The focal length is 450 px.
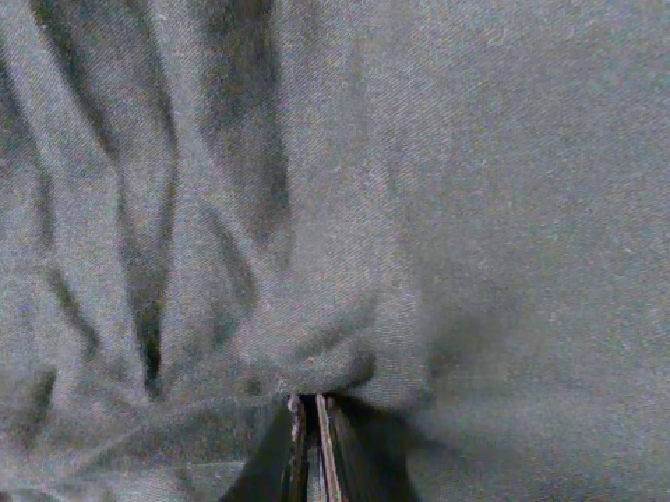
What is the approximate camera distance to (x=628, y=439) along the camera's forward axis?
8.4 centimetres

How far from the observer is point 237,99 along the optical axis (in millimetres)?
89

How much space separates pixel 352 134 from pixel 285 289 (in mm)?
37

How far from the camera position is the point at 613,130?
0.078 m

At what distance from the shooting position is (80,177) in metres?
0.105

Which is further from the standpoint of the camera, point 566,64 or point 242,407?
point 242,407

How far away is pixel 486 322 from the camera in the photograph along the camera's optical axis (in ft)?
0.296

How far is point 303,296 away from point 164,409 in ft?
0.172

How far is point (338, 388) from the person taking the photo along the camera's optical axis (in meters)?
0.100

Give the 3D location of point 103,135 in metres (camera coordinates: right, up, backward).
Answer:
(-0.051, 0.025, -0.098)

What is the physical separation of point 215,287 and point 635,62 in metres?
0.092

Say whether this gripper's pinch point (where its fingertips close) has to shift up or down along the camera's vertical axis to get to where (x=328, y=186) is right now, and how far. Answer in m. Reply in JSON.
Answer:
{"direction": "up", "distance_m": 0.048}

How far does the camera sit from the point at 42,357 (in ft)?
0.417

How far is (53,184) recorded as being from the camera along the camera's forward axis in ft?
0.355

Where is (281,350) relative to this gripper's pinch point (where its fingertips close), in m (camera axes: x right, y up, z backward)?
(-0.009, 0.012, -0.009)

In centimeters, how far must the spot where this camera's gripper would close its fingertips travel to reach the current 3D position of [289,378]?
1.2

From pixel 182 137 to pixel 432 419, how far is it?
0.080 m

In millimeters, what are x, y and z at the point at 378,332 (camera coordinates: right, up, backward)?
(9, -17, -95)

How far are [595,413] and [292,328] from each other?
0.203 ft

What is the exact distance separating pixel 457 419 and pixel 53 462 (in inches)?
4.55

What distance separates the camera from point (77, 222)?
111 mm

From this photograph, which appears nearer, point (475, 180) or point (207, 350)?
point (475, 180)

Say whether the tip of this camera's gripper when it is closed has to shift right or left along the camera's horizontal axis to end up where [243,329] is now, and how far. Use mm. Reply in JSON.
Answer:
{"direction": "left", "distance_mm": 18}

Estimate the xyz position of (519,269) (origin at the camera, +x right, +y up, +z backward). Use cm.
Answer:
(3.5, -0.4, -8.6)
